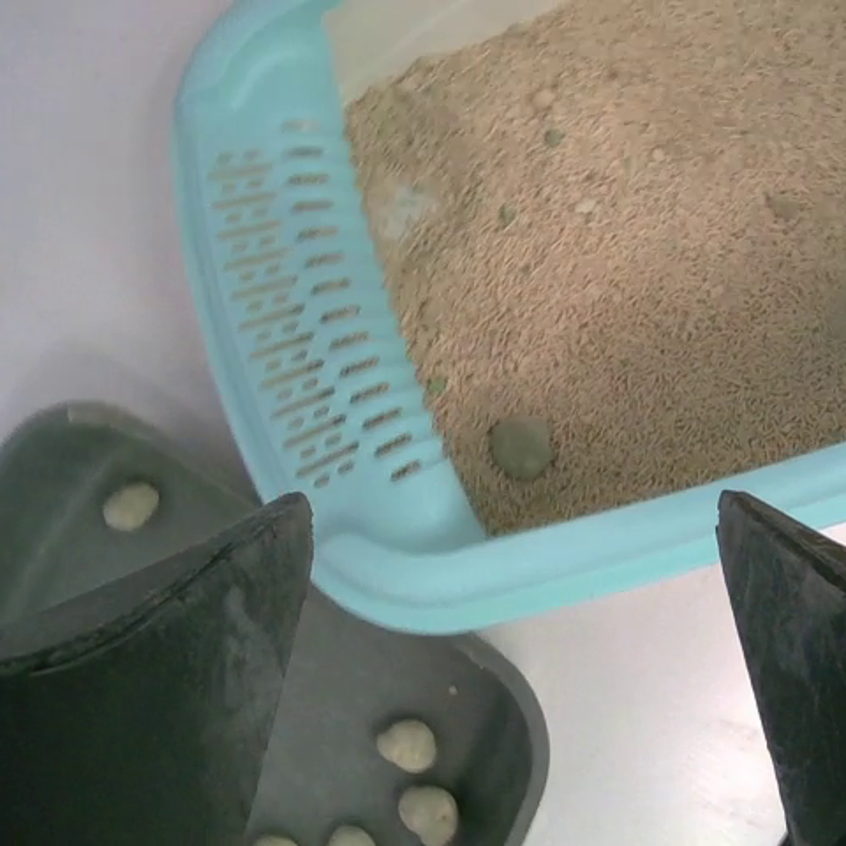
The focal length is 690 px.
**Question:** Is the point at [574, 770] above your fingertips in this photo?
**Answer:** No.

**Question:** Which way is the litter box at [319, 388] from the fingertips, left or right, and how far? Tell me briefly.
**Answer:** Looks like 8.9 centimeters left.

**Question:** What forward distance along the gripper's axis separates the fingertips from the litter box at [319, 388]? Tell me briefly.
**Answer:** Estimated 13.0 centimeters.

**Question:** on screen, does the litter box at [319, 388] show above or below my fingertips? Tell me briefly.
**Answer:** In the 2D image, the litter box at [319, 388] is above the fingertips.

